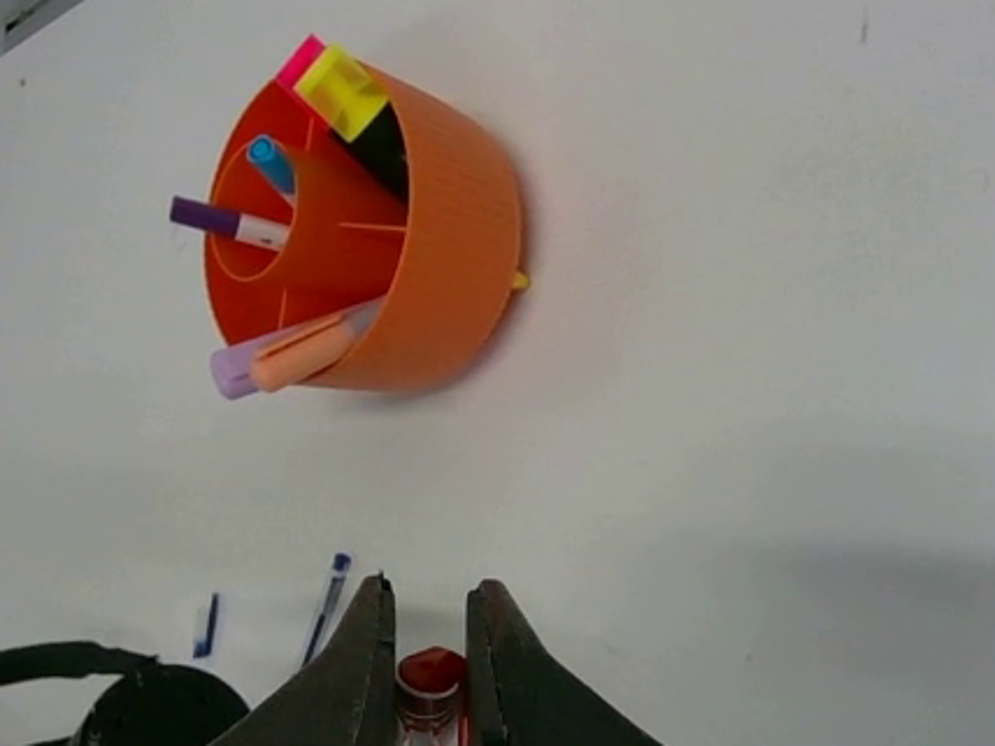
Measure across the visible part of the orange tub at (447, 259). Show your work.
Real size ≈ 14.4 cm
Edge pixels: (219, 165), (504, 307)
Size in the image = √((504 − 219)² + (307 − 165)²) = 318 px
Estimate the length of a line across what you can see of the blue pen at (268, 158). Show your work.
Real size ≈ 2.6 cm
Edge pixels: (253, 141), (294, 188)
Size in the image = √((294 − 253)² + (188 − 141)²) = 62 px
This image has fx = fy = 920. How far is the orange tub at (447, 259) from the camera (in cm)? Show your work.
Depth = focal length × real size / size in the image = 920 × 14.4 / 318 = 41.7 cm
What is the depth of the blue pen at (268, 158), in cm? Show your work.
Depth = focal length × real size / size in the image = 920 × 2.6 / 62 = 38.6 cm
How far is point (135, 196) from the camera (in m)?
0.693
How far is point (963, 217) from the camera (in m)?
0.319
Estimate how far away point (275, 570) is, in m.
0.573
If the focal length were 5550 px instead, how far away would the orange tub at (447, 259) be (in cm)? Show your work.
Depth = focal length × real size / size in the image = 5550 × 14.4 / 318 = 251.3 cm
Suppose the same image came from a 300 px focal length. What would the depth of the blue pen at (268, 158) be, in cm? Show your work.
Depth = focal length × real size / size in the image = 300 × 2.6 / 62 = 12.6 cm
